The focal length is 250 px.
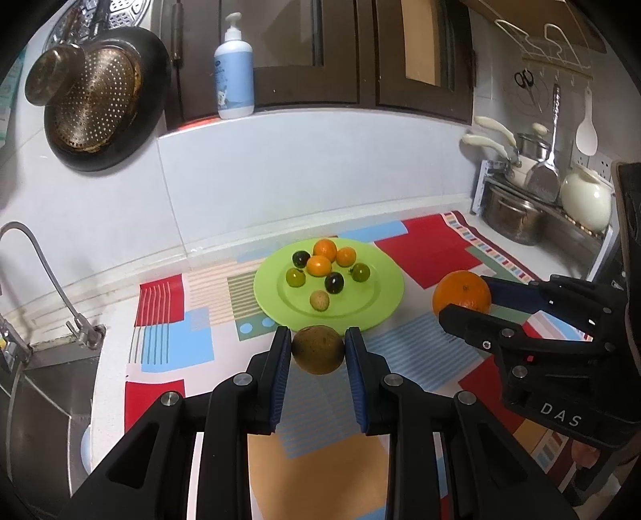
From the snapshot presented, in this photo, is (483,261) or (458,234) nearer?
(483,261)

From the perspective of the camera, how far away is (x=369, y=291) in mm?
349

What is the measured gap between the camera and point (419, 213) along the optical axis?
519 millimetres

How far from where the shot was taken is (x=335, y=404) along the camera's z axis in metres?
0.223

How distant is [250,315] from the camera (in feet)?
1.070

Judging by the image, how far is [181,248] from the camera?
37.4 centimetres

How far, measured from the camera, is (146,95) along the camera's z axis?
0.640 ft

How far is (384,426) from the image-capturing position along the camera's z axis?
0.213ft

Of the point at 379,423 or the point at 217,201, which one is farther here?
the point at 217,201

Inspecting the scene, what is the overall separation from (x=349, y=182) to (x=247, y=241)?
8.43 inches

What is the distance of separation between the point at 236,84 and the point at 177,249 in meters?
0.284

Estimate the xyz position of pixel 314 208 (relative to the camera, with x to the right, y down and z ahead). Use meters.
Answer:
(-0.005, -0.115, 0.435)

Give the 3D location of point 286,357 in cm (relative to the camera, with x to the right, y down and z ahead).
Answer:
(-1.4, 3.8, 10.3)

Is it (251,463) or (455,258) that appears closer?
(251,463)

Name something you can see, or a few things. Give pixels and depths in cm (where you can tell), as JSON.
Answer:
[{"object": "green plate", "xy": [385, 292], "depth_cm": 33.7}, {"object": "colourful patterned mat", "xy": [433, 248], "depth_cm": 44.4}, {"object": "pump bottle", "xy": [234, 68], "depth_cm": 25.0}, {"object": "white kettle", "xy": [585, 196]}, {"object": "orange", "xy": [462, 292], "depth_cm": 13.0}, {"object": "pan", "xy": [104, 100]}]

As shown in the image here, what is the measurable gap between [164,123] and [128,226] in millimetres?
177

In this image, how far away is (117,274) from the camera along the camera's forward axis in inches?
13.13

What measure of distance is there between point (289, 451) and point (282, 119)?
424 mm
